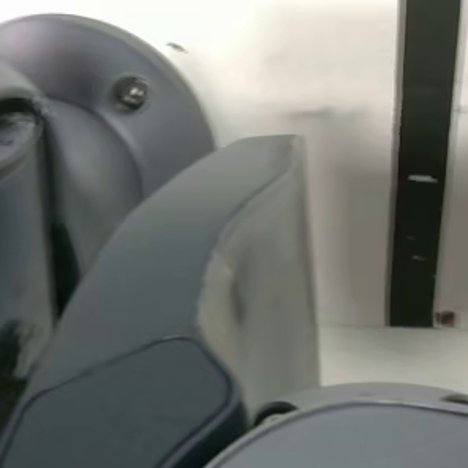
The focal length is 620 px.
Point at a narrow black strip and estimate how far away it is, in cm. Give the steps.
Position in the image: (430, 136)
Edges: (394, 130), (451, 134)
Size in pixels = √((451 − 394)² + (134 − 130)²) = 57 px
Physical size ≈ 2.0 cm
Depth = focal length × physical size / size in pixels = 620 × 2.0 / 57 = 21.8 cm
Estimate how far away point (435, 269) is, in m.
0.24
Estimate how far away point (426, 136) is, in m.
0.22
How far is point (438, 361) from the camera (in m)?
0.26
